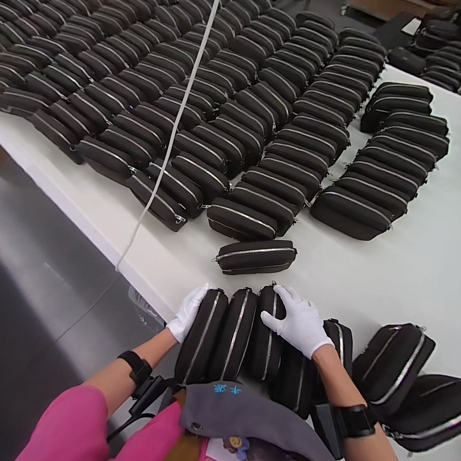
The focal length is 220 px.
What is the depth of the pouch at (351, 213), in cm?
65.4
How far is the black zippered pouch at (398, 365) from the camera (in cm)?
48.6
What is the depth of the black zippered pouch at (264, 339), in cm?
47.2
